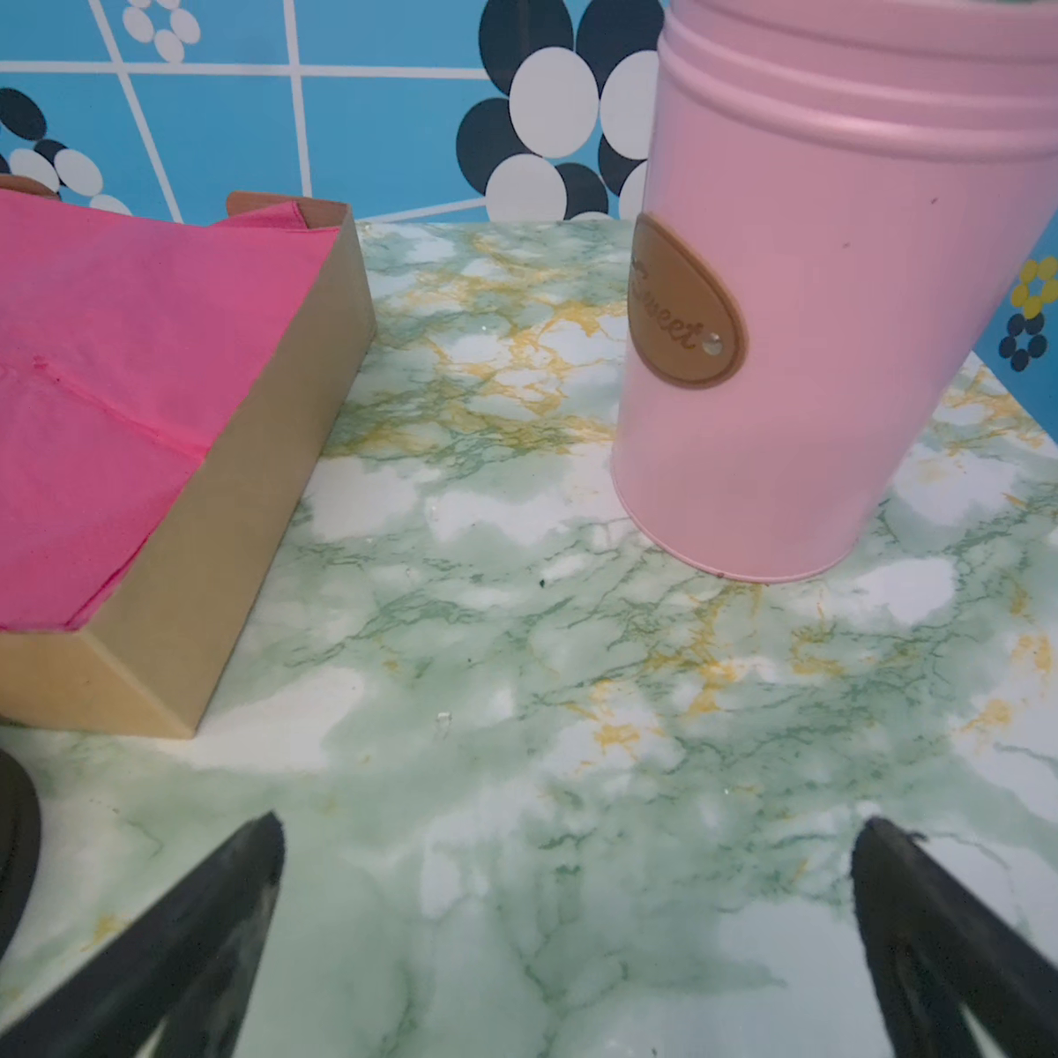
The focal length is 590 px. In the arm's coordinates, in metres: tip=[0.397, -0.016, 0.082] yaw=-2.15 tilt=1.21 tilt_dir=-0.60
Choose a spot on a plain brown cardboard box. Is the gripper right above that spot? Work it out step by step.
Plain brown cardboard box: at (125, 677)
Going straight down, the gripper lands at: (538, 940)
Error right in the image ~ -0.106 m
Error up in the image ~ 0.044 m
Image right, in the arm's axes = (cos(yaw), sin(yaw)) = (cos(-2.15), sin(-2.15)) = (-0.547, -0.837)
Image up, in the arm's axes = (-sin(yaw), cos(yaw)) = (0.837, -0.547)
Move = error right * image right + error up * image up = -0.106 * (-0.547, -0.837) + 0.044 * (0.837, -0.547) = (0.095, 0.065) m
New position = tip + move = (0.397, -0.016) + (0.095, 0.065) = (0.492, 0.049) m
Distance to move = sqrt(0.095**2 + 0.065**2) = 0.115 m
Lined up (within 0.02 m)? 0.115 >= 0.02, so no
